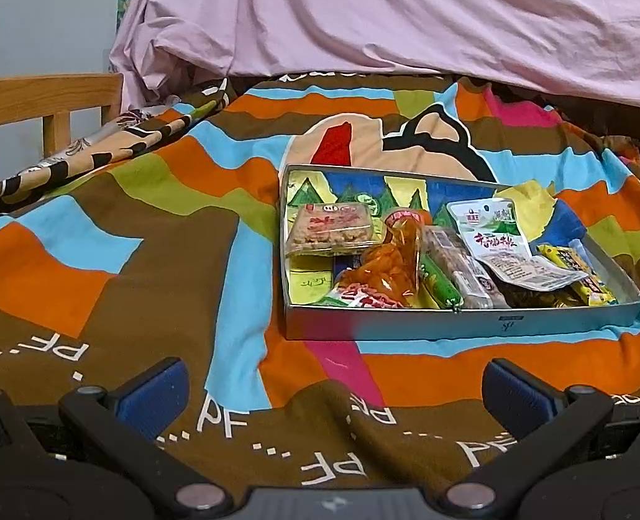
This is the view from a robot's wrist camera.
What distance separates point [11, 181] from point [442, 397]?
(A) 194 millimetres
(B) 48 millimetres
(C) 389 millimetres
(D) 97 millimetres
C

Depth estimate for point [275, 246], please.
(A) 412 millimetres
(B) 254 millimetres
A

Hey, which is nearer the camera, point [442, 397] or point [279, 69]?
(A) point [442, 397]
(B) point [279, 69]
A

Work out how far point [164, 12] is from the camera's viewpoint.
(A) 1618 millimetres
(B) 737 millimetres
B

